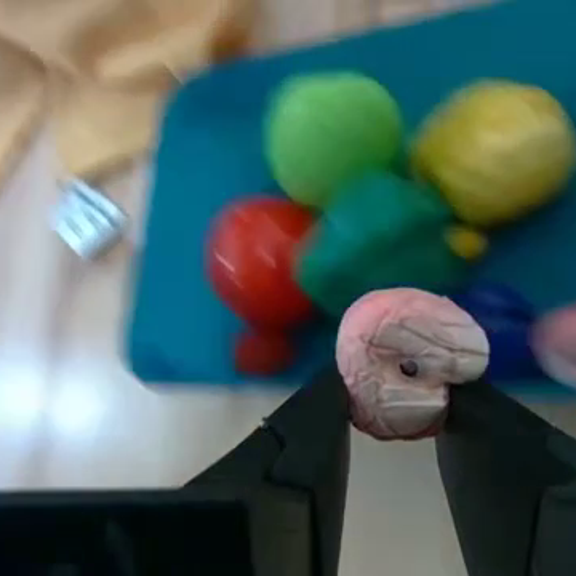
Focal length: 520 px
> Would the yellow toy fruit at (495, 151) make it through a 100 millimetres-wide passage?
Yes
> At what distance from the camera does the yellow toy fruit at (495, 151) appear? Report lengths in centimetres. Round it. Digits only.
19
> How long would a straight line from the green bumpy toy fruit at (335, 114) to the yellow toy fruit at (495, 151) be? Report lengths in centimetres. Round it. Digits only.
6
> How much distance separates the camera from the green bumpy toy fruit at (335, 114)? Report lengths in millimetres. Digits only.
186
